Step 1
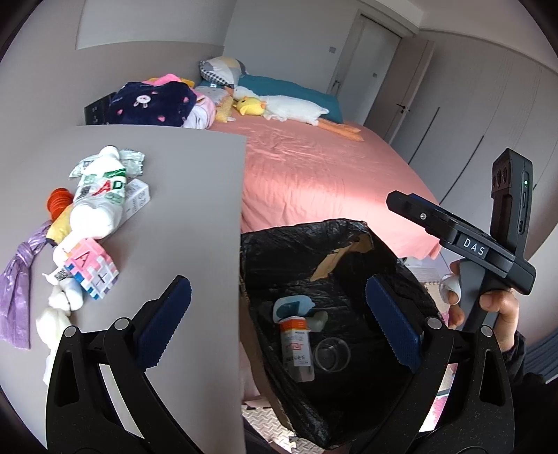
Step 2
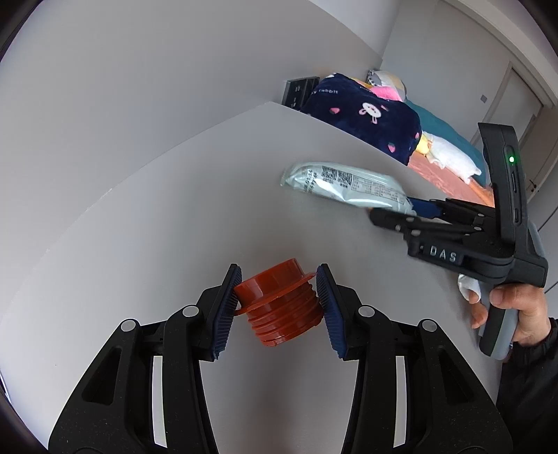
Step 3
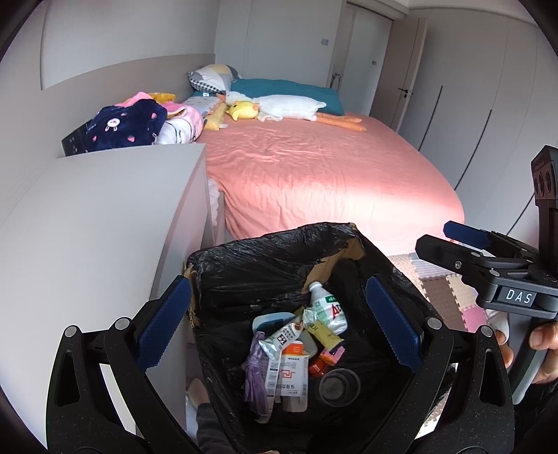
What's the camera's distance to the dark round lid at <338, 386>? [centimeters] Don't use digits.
thirty-four centimetres

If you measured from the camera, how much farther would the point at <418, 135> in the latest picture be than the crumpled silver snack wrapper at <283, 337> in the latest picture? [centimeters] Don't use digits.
one hundred sixty-one centimetres

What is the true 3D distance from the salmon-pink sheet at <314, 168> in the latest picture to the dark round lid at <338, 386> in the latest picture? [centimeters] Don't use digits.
eighty-six centimetres

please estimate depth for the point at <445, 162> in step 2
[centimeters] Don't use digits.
one hundred eleven centimetres

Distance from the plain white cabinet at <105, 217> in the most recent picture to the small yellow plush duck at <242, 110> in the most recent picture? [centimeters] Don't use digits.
one hundred thirty centimetres

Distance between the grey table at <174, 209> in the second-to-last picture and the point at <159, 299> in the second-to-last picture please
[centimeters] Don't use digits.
eight centimetres

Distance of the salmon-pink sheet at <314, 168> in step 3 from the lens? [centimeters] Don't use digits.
ninety-six centimetres

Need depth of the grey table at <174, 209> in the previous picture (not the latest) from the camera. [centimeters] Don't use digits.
sixteen centimetres

